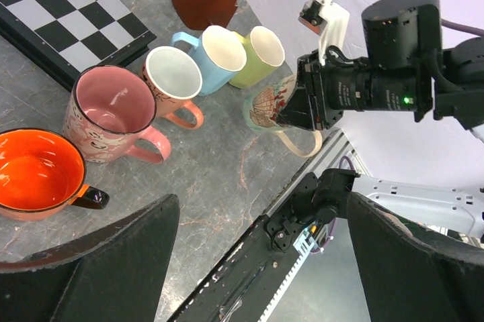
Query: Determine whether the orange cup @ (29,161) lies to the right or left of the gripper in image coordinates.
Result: Left
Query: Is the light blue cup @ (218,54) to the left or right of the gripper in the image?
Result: Left
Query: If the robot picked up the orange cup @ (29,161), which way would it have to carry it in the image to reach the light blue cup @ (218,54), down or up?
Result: Up
